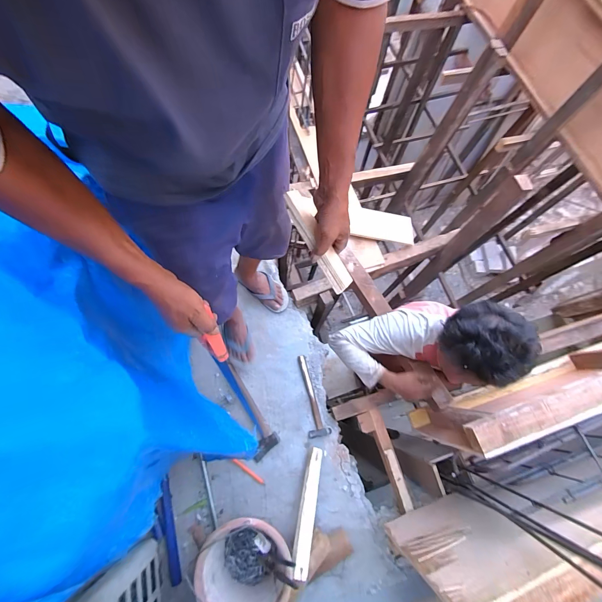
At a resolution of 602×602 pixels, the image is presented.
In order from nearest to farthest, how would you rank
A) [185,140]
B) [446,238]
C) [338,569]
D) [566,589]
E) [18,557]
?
[185,140]
[18,557]
[566,589]
[338,569]
[446,238]

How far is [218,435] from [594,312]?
6.489 feet

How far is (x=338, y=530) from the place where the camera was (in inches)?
35.19

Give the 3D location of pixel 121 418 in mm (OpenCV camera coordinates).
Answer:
(-295, 194, 480)

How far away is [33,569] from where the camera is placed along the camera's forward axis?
0.39 metres

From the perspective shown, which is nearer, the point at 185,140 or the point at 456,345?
the point at 185,140

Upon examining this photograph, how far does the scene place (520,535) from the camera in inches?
24.38

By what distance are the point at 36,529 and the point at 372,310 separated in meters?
0.93

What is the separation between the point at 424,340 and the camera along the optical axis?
2.928 ft

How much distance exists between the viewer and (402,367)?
0.97m

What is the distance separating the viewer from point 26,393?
1.383 ft

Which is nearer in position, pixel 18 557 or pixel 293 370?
pixel 18 557

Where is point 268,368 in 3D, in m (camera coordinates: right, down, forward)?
(-0.122, 0.258, 1.107)

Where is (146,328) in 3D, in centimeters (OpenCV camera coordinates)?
(-40.7, 7.3, 76.6)

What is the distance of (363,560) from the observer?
908 mm

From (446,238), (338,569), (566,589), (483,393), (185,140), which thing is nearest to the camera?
(185,140)

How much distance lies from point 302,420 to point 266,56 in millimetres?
1012

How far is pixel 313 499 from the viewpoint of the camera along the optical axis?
2.957 feet

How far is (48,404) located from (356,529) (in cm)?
96.2

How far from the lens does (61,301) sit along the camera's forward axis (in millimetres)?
460

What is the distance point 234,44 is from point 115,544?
2.594ft

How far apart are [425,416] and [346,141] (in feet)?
3.03

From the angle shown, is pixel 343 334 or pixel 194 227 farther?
pixel 343 334
